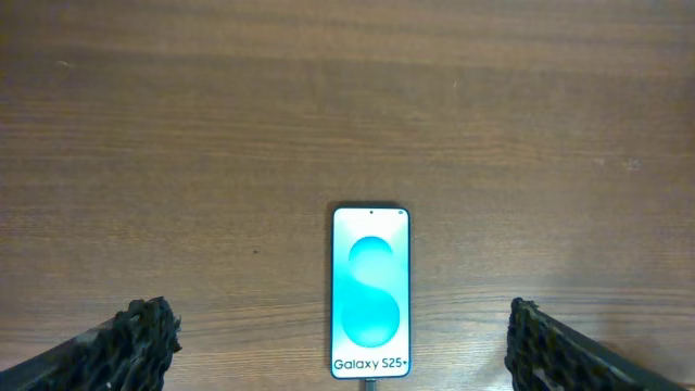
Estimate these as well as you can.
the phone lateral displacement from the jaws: 2.2 cm to the right.
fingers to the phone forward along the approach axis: 18.1 cm.
